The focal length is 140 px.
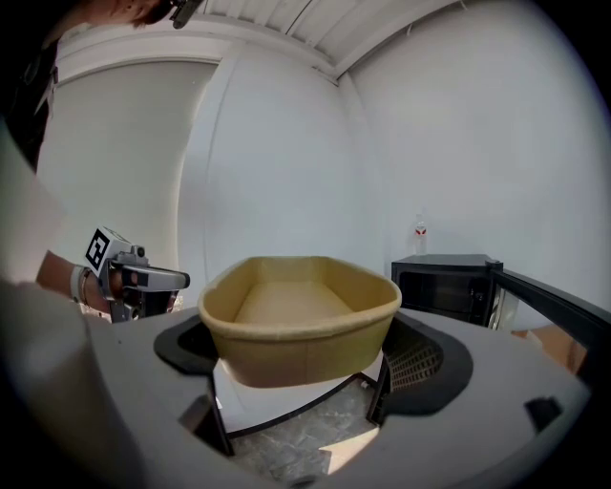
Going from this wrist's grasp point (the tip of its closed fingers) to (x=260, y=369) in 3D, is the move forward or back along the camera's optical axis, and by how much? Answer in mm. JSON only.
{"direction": "back", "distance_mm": 50}

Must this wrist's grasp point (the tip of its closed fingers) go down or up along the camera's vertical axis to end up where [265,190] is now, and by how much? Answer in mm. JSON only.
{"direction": "up", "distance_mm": 283}

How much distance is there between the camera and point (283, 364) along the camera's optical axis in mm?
58

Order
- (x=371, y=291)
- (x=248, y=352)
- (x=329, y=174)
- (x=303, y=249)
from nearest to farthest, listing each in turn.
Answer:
1. (x=248, y=352)
2. (x=371, y=291)
3. (x=303, y=249)
4. (x=329, y=174)

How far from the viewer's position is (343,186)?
2.886 ft

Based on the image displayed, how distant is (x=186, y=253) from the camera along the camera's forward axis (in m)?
0.441

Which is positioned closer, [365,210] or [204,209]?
[204,209]

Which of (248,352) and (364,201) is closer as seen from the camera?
(248,352)

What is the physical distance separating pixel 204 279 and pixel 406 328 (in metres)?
0.604

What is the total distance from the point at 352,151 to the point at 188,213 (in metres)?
1.115

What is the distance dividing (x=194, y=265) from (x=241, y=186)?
14.53 inches

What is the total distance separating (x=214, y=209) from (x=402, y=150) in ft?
3.531

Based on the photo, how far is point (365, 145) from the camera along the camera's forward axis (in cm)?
90.8

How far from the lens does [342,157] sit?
90.1 centimetres

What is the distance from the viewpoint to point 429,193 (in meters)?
0.627

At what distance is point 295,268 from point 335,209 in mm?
704

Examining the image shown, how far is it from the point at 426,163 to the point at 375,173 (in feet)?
1.086

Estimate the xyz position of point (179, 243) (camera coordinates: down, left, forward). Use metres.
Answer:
(0.007, 0.463, 0.427)

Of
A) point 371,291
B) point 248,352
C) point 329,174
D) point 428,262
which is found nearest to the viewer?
point 248,352

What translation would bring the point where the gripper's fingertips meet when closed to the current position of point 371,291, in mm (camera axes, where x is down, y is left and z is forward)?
(-10, -63, 6)

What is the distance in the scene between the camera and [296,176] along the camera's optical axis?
70.7 centimetres

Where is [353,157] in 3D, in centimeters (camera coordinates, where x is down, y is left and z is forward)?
(-63.3, -35.9, 96.6)

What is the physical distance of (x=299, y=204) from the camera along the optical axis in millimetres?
706

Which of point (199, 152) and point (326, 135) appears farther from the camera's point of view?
point (326, 135)

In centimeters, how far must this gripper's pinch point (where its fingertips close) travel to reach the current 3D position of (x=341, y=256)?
76.0

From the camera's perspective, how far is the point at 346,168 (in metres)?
0.910

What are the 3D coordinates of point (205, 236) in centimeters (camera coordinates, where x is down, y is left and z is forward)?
(-1.8, 38.1, 48.4)
